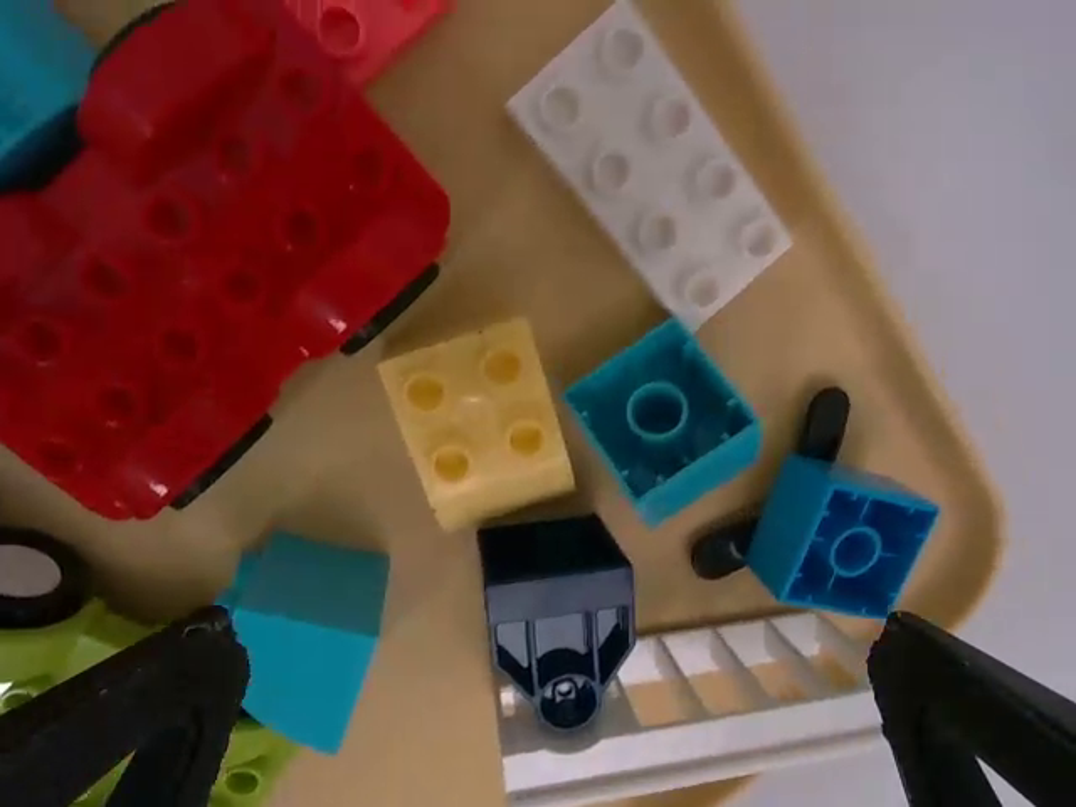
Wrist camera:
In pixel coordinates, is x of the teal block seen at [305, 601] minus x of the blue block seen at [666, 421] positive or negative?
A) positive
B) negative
B
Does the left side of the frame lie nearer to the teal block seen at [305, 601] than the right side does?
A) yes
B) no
A
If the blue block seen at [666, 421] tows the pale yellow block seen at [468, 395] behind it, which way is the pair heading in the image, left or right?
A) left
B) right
B
